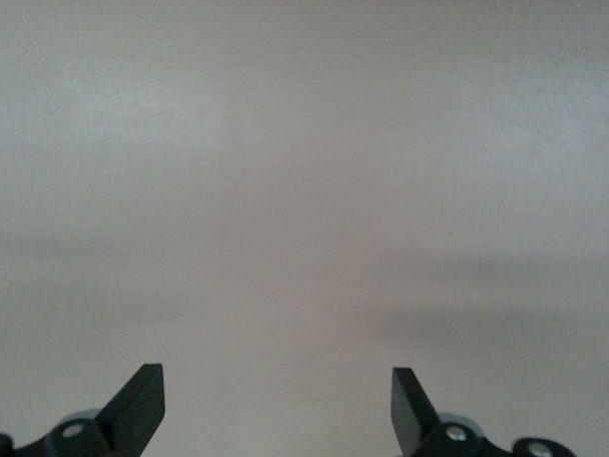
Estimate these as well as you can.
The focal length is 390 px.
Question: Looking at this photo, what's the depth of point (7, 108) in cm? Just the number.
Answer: 48.8

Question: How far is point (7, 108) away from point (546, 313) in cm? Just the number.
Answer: 73.3

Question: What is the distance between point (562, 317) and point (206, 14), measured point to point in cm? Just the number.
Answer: 58.1

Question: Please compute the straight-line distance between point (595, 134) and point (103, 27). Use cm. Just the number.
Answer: 60.1

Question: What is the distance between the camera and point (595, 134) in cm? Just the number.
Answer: 45.7

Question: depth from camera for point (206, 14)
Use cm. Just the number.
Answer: 45.8

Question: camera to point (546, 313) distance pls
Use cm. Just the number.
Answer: 49.3

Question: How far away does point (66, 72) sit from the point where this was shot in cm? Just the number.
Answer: 47.7

